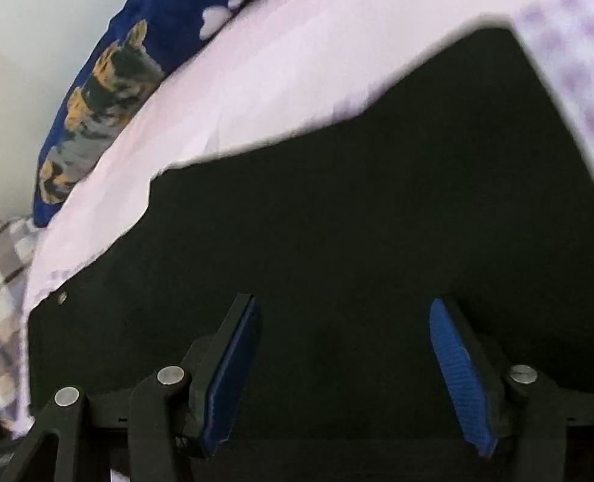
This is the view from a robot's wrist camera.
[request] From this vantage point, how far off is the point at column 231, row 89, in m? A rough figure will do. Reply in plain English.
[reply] The point at column 231, row 89 lies at roughly 0.32 m from the camera.
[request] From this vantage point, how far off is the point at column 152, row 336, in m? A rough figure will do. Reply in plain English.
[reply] The point at column 152, row 336 lies at roughly 0.23 m from the camera.
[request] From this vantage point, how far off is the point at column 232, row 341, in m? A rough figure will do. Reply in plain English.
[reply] The point at column 232, row 341 lies at roughly 0.10 m from the camera.
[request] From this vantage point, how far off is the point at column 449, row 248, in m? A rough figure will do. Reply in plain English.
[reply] The point at column 449, row 248 lies at roughly 0.13 m from the camera.
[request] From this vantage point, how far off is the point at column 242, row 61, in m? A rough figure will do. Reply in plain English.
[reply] The point at column 242, row 61 lies at roughly 0.33 m from the camera.
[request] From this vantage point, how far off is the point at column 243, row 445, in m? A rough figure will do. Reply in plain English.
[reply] The point at column 243, row 445 lies at roughly 0.15 m from the camera.
